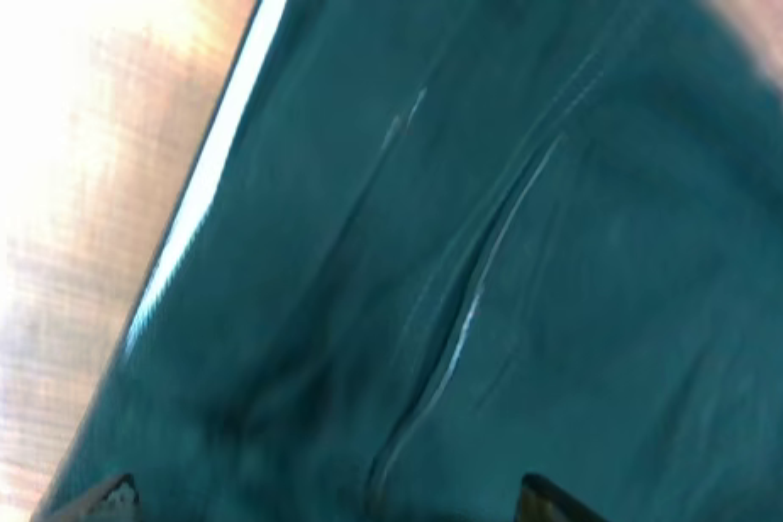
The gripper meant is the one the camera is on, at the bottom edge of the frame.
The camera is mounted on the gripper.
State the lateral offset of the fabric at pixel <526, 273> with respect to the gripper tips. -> 7.4 cm to the right, more or less.
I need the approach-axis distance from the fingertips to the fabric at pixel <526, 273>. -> 12.4 cm forward.
